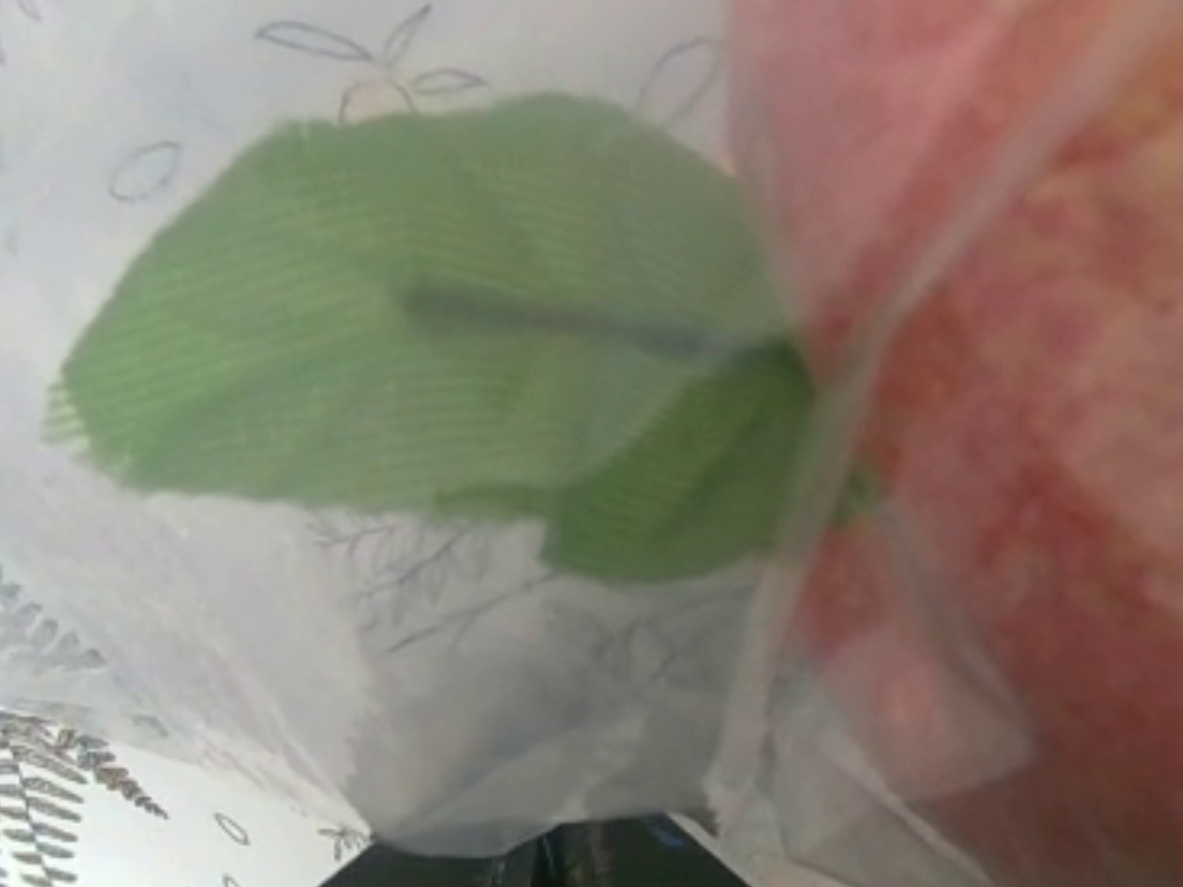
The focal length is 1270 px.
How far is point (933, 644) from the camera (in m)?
0.13
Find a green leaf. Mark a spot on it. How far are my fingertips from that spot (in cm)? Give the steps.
Where the fingertips would meet: pixel (554, 727), depth ≈ 14.9 cm
Green leaf: pixel (432, 355), depth ≈ 13.5 cm
Forward = object depth - fingertip depth = 13.5 - 14.9 = -1.4 cm
Right of the fingertips ≈ -1.3 cm
Down from the fingertips ≈ -4.1 cm
Total distance = √(forward² + right² + down²) = √((-1.4)² + (-1.3)² + (-4.1)²) = 4.5 cm
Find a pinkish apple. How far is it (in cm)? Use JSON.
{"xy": [1171, 371], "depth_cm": 10.5}
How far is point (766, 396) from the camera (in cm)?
12.6
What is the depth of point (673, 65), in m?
0.11
